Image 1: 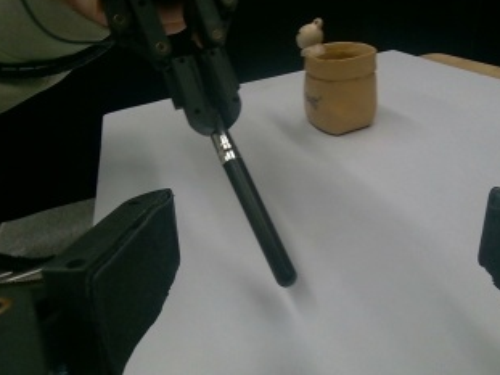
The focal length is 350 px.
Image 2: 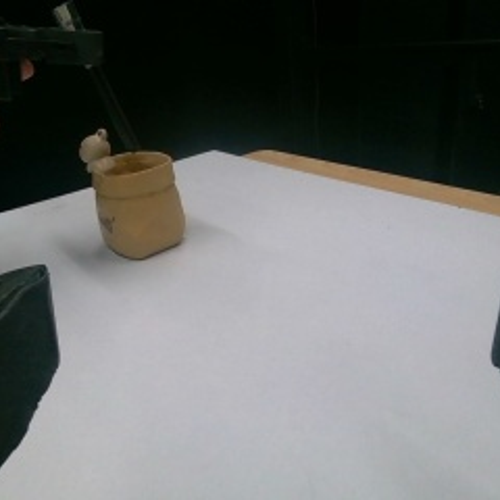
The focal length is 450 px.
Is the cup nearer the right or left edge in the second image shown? left
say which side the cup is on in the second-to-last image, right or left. right
